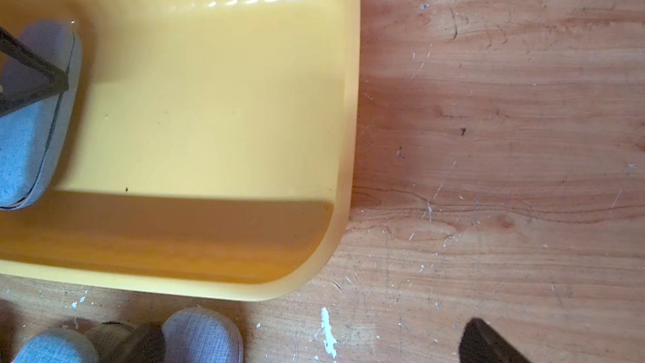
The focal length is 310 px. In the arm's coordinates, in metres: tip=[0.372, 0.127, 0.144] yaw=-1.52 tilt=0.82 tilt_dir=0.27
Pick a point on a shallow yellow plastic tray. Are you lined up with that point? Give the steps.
Shallow yellow plastic tray: pixel (196, 199)
Going straight down, the gripper lands at: (359, 303)
Error right in the picture ≈ -0.132 m
Error up in the picture ≈ 0.072 m
Picture right, in the arm's axes = (cos(yaw), sin(yaw)) = (cos(-1.52), sin(-1.52)) = (0.051, -0.999)
Picture up, in the arm's axes = (-sin(yaw), cos(yaw)) = (0.999, 0.051)
Move = error right × picture right + error up × picture up = -0.132 × (0.051, -0.999) + 0.072 × (0.999, 0.051) = (0.065, 0.136) m
Goal = tip + move = (0.372, 0.127) + (0.065, 0.136) = (0.437, 0.263) m
Length of the move = √(0.065² + 0.136²) = 0.151 m
Lined up (within 0.02 m)? 0.151 ≥ 0.02, so no
